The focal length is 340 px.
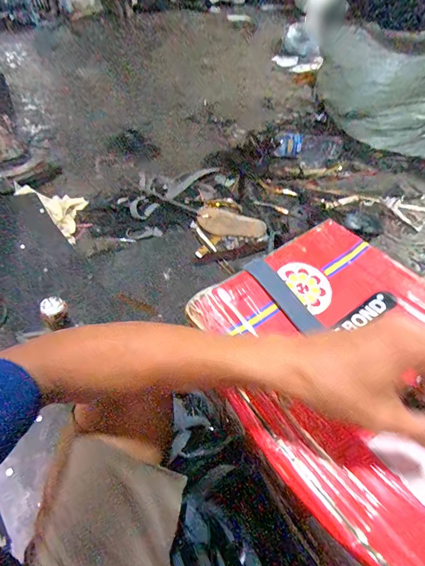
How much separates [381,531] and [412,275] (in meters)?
0.26

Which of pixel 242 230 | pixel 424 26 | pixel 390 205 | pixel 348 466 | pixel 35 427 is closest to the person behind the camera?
pixel 348 466

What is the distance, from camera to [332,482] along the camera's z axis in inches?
10.86

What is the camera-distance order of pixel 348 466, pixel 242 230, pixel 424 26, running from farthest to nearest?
pixel 424 26 → pixel 242 230 → pixel 348 466

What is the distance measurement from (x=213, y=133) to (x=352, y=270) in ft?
3.39

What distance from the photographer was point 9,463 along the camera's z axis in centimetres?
63.7

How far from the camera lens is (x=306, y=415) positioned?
0.31m

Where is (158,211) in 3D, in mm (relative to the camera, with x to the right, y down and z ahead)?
(-179, -230, 1133)

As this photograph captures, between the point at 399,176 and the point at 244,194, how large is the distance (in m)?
0.62

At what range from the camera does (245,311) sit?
0.36 m

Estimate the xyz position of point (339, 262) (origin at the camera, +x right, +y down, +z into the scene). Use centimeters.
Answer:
(15.0, -2.2, 40.9)

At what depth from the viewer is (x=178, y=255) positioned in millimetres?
1152

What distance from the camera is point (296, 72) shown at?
7.180 feet

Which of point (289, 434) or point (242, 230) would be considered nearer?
point (289, 434)

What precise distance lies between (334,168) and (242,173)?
0.39 meters

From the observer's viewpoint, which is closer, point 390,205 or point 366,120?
point 390,205

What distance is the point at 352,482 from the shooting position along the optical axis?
0.27 meters

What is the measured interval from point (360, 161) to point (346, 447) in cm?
144.1

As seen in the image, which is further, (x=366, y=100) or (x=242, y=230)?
(x=366, y=100)

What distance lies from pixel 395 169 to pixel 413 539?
148.9cm

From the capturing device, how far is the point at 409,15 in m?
1.45

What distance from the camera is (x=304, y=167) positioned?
1.40 m

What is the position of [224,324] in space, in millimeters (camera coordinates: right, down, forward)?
(13, 45, 351)
